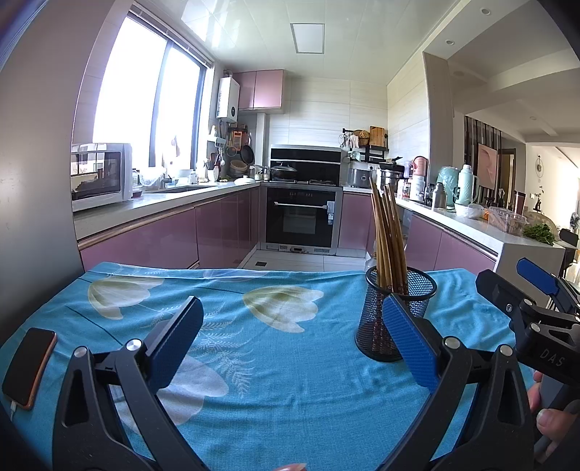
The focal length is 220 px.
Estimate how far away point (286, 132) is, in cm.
282.3
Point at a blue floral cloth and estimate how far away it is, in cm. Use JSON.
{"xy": [274, 385], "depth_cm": 19.6}
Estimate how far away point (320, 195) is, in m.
2.43
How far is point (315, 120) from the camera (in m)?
2.73
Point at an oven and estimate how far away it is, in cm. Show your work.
Position in the image: (303, 215)
Edge pixels: (265, 215), (339, 221)
Size in pixels = sqrt((339 - 265)**2 + (221 - 215)**2) = 74 px
Real size ~ 84.7 cm
Depth = focal length * real size / size in pixels = 220 * 84.7 / 74 = 251.8 cm
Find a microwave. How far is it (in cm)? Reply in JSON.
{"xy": [105, 180], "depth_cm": 63.1}
